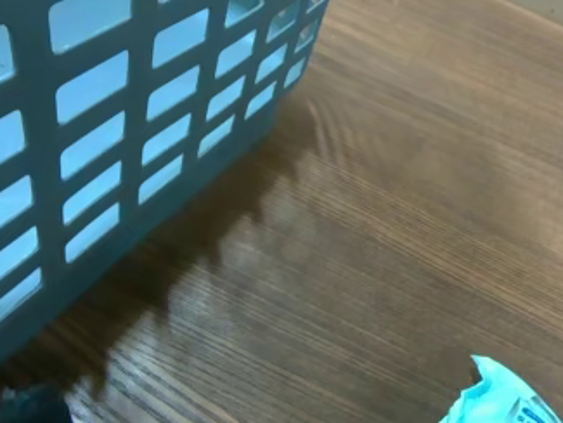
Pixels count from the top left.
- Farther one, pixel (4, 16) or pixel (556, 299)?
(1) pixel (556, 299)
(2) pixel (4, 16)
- (1)
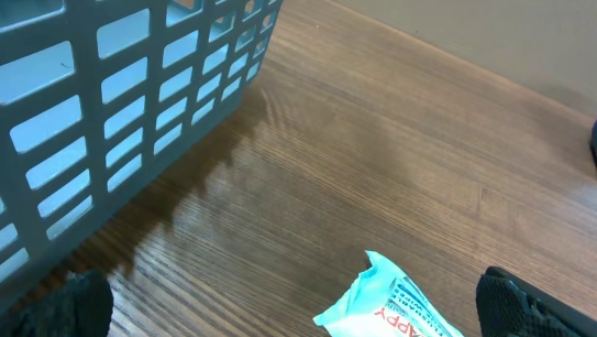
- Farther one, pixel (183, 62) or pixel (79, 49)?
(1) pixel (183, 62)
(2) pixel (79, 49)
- (1)
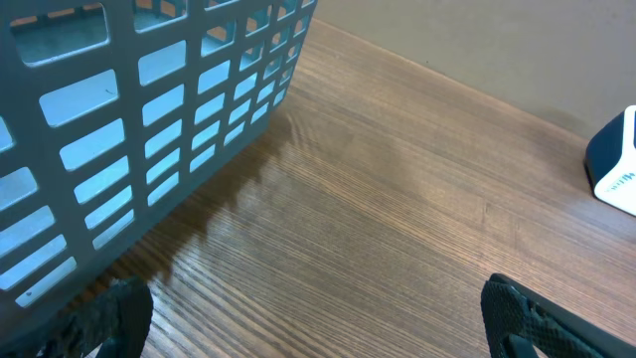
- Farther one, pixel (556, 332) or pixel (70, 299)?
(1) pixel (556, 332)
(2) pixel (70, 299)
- (2)
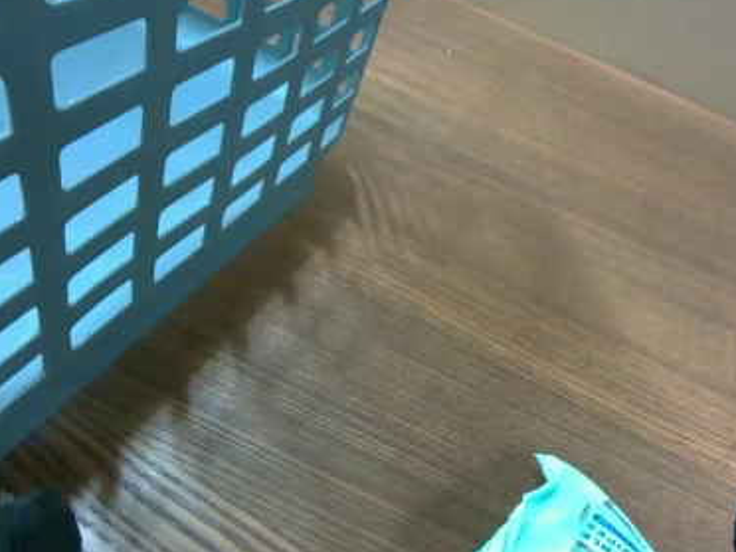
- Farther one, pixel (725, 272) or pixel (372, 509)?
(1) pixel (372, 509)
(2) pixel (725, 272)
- (2)
